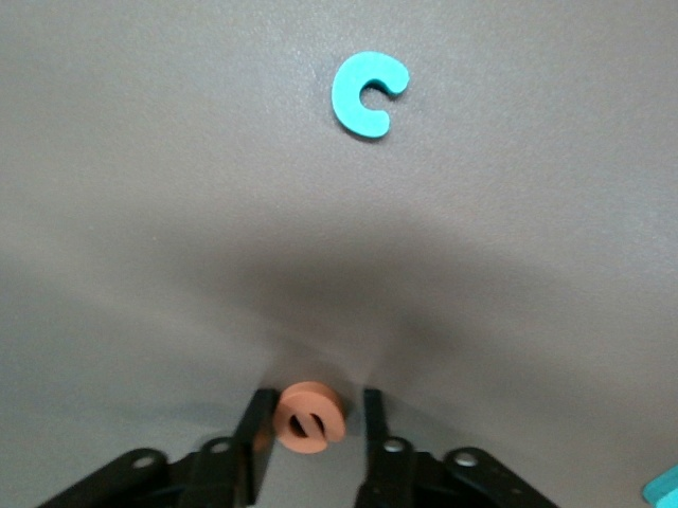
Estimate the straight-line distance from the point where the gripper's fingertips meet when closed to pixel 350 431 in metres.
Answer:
0.016

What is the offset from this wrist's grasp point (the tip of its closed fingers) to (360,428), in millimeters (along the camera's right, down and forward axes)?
(17, 2, -9)

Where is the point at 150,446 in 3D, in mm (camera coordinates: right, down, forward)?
(-74, 73, 159)

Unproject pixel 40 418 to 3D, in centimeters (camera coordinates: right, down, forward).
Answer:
(-11.6, 6.2, 15.7)

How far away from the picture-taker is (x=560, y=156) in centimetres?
13.3

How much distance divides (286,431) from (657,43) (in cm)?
17.5

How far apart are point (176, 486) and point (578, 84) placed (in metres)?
0.166

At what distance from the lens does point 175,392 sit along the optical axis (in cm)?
15.3

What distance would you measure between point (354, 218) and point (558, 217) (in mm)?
69

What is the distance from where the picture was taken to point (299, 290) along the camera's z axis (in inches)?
5.67

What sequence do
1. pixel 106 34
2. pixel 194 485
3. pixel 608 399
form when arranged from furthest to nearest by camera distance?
pixel 608 399 → pixel 106 34 → pixel 194 485

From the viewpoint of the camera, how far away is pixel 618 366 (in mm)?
148

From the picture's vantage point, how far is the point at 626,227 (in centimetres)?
13.8

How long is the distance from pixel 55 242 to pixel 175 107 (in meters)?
0.064

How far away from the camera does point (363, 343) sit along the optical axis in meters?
0.148

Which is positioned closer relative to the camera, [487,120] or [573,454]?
[487,120]

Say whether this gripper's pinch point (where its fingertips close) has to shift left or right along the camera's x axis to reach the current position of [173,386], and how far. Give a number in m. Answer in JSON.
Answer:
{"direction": "left", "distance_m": 0.053}

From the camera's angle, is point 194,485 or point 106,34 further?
point 106,34

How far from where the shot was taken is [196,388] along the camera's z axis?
0.153m

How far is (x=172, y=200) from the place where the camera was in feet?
0.453

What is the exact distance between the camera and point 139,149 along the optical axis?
0.135 m

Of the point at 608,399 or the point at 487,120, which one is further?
the point at 608,399

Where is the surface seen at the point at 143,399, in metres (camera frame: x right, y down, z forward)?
(-0.075, 0.053, 0.154)

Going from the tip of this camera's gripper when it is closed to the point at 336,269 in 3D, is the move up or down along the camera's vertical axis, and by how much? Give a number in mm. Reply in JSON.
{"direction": "up", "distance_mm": 59}

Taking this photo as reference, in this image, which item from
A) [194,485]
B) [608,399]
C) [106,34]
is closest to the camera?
[194,485]

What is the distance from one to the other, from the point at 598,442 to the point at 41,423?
0.214 meters

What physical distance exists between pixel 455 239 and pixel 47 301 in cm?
14.6
